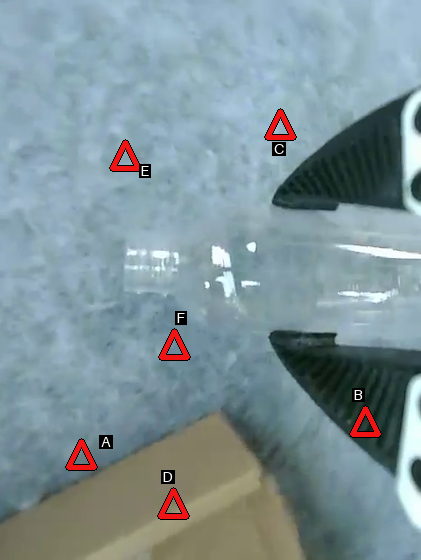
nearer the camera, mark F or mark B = mark B
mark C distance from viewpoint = 128 mm
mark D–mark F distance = 41 mm
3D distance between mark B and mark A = 76 mm
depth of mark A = 113 mm
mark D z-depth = 108 mm
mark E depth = 111 mm
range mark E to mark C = 51 mm
